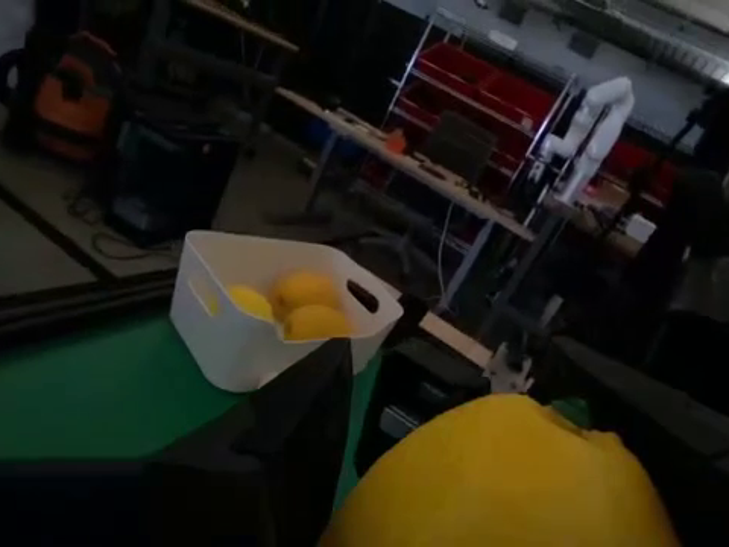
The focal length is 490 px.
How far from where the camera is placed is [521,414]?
6.7cm

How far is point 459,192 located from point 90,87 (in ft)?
6.11

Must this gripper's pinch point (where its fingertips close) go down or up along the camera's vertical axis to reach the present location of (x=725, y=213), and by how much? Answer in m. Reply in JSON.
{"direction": "up", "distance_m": 0.042}

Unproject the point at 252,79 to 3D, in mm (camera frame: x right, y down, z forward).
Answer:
(-767, -1344, 3497)

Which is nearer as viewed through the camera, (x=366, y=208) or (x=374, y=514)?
(x=374, y=514)

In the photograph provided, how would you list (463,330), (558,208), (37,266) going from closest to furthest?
(37,266), (558,208), (463,330)

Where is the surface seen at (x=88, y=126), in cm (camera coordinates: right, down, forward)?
(-129.2, -69.1, 243.2)

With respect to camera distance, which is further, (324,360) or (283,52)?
(283,52)

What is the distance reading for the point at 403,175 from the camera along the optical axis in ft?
11.03

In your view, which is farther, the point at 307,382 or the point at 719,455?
the point at 307,382

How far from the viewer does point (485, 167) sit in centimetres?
317.0

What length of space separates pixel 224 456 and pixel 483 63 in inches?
148.12

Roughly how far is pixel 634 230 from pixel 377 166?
181.5cm

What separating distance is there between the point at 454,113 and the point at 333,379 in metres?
3.44

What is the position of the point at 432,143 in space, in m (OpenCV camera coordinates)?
(0.446, -0.849, 3.198)

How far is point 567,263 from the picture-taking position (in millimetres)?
2762

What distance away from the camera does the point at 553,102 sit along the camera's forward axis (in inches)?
127.34

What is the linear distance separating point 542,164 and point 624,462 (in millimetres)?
2404

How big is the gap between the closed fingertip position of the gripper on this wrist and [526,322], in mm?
2789

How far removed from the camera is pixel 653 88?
3.44 meters

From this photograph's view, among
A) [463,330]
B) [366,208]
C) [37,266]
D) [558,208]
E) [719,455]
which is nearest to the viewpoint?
[719,455]

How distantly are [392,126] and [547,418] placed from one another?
371.2 cm

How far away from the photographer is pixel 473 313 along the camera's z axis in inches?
116.14

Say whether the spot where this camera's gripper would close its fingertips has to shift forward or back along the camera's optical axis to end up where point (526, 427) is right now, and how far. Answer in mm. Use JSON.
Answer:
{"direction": "back", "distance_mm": 44}

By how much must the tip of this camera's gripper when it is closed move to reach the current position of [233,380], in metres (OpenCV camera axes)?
(-0.127, 0.068, 0.306)

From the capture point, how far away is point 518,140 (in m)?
3.33

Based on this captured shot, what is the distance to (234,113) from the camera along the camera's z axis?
374.0cm
